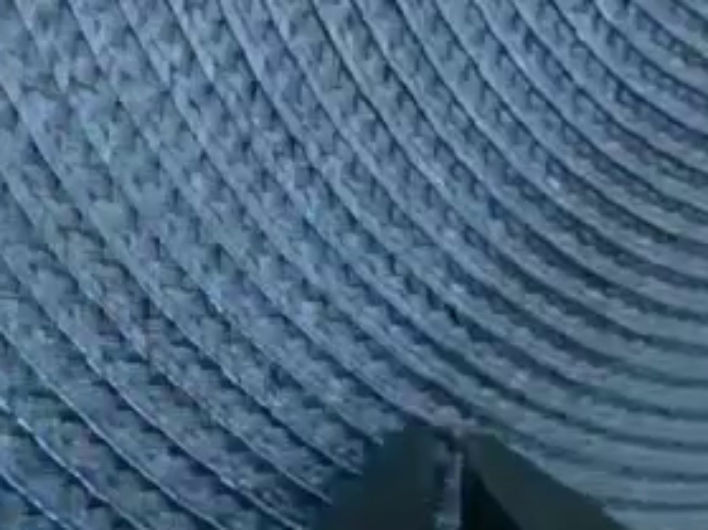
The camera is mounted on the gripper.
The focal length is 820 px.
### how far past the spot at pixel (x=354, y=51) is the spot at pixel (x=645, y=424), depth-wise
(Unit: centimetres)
Close to 2.1 cm.

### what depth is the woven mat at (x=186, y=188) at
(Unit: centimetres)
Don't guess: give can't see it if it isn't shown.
It's about 9.9 cm away.

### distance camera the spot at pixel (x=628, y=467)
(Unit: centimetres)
12.8 cm or so.

